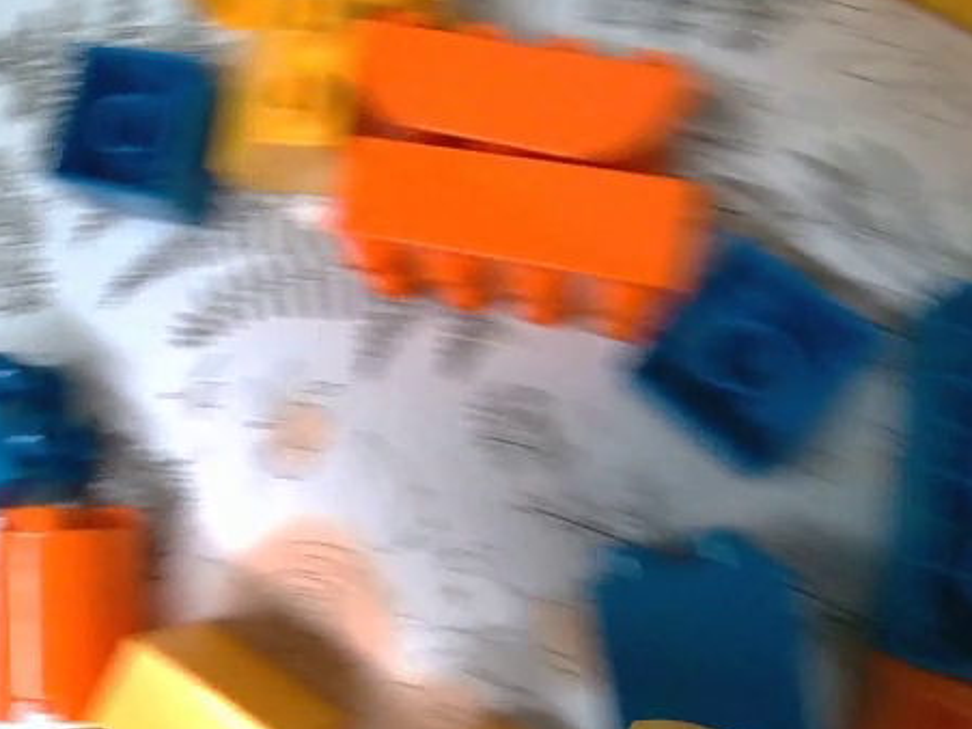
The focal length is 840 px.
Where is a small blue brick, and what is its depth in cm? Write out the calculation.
Position in the image: (136, 126)
Edges: (128, 206), (154, 53)
Size in pixels = sqrt((154 - 128)^2 + (206 - 53)^2) = 155 px
True size: about 3.4 cm
Distance = focal length * true size / size in pixels = 840 * 3.4 / 155 = 18.4 cm
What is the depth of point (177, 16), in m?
0.207
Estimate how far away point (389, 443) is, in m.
0.184
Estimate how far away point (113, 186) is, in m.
0.180
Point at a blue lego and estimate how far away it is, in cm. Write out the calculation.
Position in the image: (755, 356)
Edges: (698, 433), (809, 281)
Size in pixels = sqrt((809 - 698)^2 + (433 - 281)^2) = 188 px
True size: about 3.2 cm
Distance = focal length * true size / size in pixels = 840 * 3.2 / 188 = 14.3 cm
